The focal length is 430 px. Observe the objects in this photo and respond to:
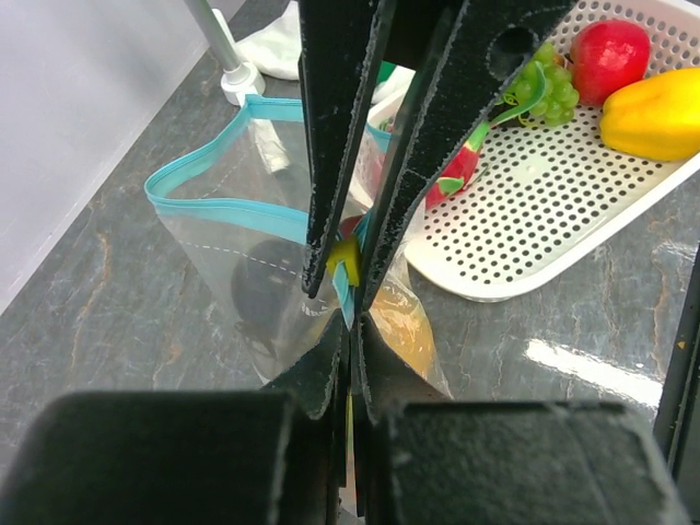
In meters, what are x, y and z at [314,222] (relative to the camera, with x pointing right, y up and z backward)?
(-0.011, 0.011, -0.112)

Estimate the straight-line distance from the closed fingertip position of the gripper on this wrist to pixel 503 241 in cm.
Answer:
31.6

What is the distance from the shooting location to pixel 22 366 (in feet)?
1.651

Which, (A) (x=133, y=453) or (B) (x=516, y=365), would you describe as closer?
(A) (x=133, y=453)

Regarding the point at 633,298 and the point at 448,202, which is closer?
the point at 633,298

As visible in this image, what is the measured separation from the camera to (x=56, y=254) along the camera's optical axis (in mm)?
568

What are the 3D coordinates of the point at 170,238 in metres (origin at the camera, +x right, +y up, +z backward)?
(-0.232, 0.031, -0.534)

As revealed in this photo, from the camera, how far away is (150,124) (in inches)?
25.14

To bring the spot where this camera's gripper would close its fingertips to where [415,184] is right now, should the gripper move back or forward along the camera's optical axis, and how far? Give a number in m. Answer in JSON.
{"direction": "back", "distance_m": 0.049}

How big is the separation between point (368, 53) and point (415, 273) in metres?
0.362

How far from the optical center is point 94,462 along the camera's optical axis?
31mm

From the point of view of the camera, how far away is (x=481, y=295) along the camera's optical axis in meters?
0.322

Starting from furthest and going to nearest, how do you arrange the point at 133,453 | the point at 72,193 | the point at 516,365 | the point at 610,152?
1. the point at 72,193
2. the point at 610,152
3. the point at 516,365
4. the point at 133,453

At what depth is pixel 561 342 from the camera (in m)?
0.377

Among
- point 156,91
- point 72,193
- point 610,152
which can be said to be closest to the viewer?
point 610,152

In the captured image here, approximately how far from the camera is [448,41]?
80 mm

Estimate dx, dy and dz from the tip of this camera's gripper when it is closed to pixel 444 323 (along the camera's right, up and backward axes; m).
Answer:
(0.086, -0.038, -0.260)

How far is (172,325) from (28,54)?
363 millimetres

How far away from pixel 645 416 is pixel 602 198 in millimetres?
203

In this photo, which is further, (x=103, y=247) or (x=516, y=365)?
(x=103, y=247)

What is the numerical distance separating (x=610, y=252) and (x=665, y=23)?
0.230 m

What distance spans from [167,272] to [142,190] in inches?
5.76

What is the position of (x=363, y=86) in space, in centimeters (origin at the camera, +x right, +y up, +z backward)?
(0.2, 3.7, -8.8)

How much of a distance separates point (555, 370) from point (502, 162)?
223mm

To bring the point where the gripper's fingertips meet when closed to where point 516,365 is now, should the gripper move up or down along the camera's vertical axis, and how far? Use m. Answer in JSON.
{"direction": "down", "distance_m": 0.071}

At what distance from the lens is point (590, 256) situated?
40.3cm

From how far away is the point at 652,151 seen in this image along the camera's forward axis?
0.404 meters
